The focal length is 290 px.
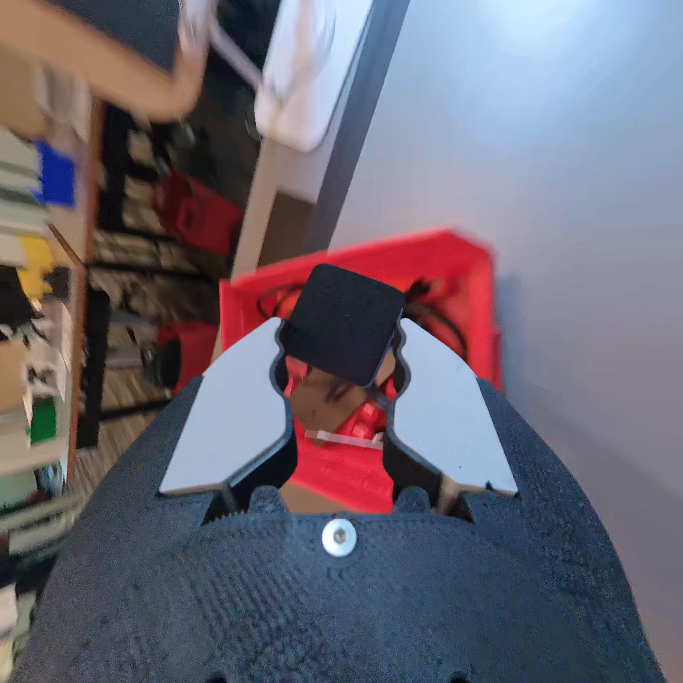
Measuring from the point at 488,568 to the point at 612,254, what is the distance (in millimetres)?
264

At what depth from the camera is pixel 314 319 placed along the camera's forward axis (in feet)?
0.453

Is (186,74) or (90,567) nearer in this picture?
(90,567)

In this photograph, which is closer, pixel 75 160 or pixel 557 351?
pixel 557 351

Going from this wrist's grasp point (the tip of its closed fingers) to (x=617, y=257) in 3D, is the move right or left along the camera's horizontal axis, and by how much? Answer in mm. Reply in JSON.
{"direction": "right", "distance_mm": 204}

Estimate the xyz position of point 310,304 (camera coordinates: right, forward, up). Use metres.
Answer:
(-0.015, 0.139, 0.018)

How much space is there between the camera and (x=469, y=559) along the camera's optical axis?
0.047m

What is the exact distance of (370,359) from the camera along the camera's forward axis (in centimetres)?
13.3

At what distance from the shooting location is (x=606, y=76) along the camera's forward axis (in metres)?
0.210

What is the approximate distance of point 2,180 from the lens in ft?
11.807

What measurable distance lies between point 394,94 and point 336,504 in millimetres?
501

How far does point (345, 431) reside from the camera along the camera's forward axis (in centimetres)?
33.4

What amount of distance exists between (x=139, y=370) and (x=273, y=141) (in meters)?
3.110

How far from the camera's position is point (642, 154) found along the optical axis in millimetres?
202

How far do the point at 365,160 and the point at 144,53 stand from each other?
22.5cm

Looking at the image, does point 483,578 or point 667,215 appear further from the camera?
point 667,215

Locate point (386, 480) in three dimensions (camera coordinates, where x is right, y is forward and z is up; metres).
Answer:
(0.043, 0.269, -0.131)

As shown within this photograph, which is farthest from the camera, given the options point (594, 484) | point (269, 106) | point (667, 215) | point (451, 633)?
point (269, 106)

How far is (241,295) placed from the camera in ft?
1.221

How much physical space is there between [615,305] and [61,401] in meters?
2.196

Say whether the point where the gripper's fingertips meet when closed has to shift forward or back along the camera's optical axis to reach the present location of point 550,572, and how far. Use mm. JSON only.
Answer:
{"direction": "back", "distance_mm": 95}

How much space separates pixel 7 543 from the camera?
225.7 centimetres

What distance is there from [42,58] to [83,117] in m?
1.210

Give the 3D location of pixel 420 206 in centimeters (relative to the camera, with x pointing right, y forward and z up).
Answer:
(8.3, 30.1, 14.1)

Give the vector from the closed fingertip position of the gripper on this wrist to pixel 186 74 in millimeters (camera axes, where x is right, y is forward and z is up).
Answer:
(-149, 131, 247)

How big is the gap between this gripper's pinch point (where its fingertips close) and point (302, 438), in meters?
0.267

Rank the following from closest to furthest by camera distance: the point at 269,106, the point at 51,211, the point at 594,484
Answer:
the point at 594,484, the point at 269,106, the point at 51,211
